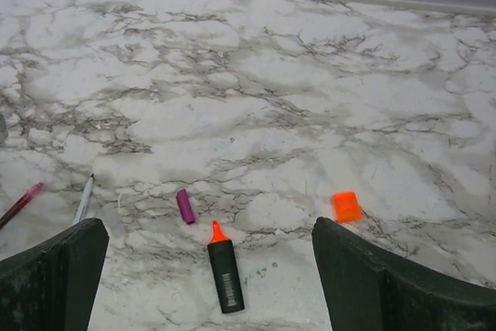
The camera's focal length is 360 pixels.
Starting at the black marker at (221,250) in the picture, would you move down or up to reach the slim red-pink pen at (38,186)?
up
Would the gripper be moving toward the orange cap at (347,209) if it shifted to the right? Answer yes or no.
yes
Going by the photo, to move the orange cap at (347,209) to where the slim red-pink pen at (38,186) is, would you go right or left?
left
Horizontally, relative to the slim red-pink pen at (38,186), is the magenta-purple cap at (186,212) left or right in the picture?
right
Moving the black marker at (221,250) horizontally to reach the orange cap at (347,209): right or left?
right
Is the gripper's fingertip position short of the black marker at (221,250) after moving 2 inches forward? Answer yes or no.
yes
